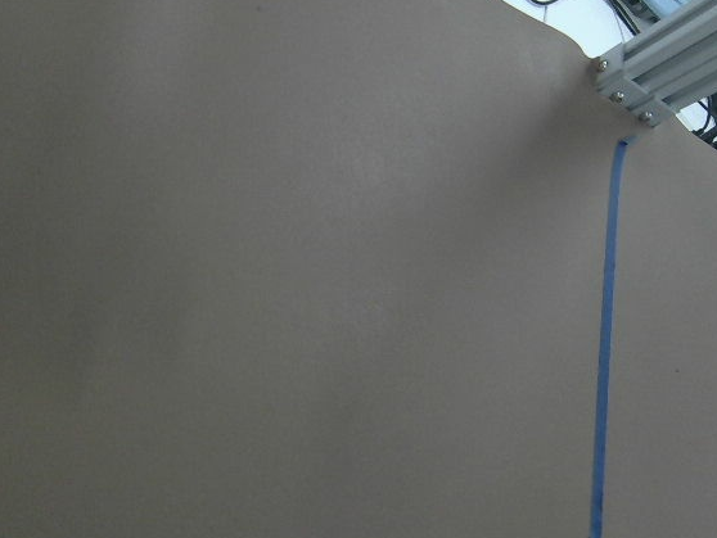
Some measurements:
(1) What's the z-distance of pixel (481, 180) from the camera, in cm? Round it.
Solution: About 38 centimeters from the camera.
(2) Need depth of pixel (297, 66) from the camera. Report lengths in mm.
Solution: Pixel (297, 66) sits about 328 millimeters away.
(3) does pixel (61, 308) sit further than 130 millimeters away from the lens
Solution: Yep.
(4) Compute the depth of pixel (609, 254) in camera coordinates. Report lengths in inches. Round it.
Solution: Somewhere near 17 inches.
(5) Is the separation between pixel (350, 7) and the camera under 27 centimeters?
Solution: Nope.
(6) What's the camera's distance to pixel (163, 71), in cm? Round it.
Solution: It's about 29 centimeters away.
